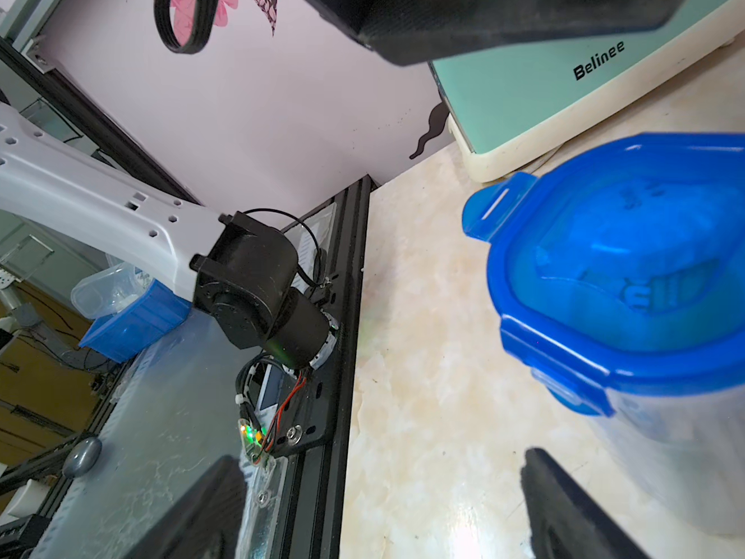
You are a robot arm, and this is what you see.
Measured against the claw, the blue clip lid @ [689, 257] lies right.
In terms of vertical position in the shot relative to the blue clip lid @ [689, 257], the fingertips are further down.
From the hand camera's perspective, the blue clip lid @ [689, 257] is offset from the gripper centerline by 4 centimeters up.
